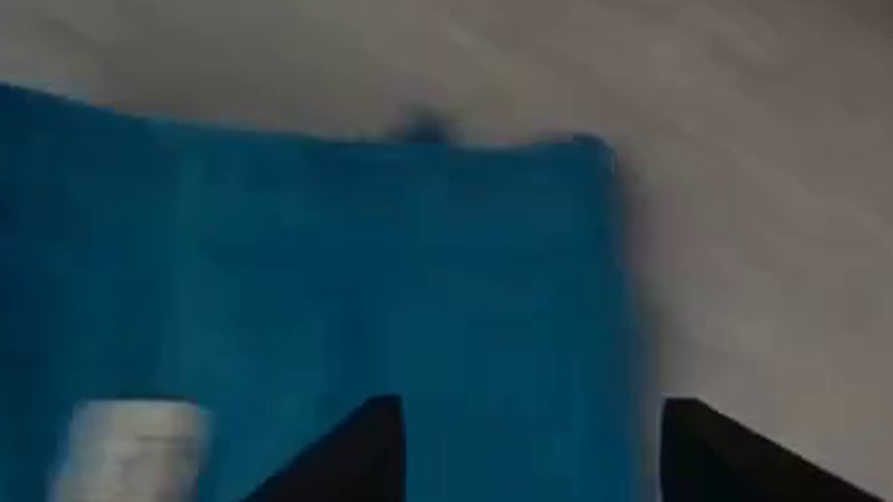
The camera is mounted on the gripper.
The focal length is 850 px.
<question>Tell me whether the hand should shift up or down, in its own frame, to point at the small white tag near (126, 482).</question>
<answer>down</answer>
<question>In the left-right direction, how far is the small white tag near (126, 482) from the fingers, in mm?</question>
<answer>left 90</answer>
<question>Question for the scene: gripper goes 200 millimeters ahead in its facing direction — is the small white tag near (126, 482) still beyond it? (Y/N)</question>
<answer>N</answer>
